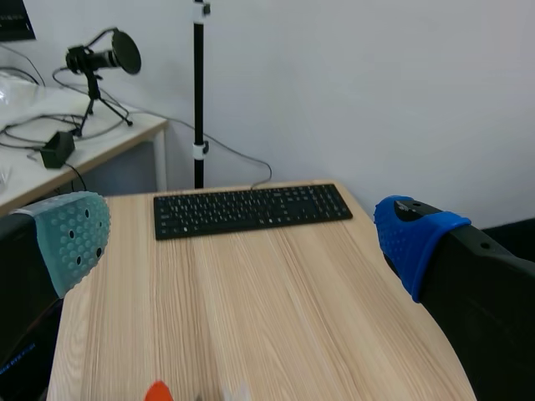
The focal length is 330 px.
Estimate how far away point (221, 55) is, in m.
0.794
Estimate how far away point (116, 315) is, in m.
0.480
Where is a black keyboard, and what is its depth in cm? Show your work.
Location: (252, 210)
Endpoints: (154, 218), (343, 199)
Size in the image = √((343 − 154)² + (218 − 199)²) = 190 px
True size ≈ 40.7 cm
Depth = focal length × true size ÷ size in the image = 330 × 40.7 ÷ 190 = 70.7 cm
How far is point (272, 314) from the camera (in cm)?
51.5
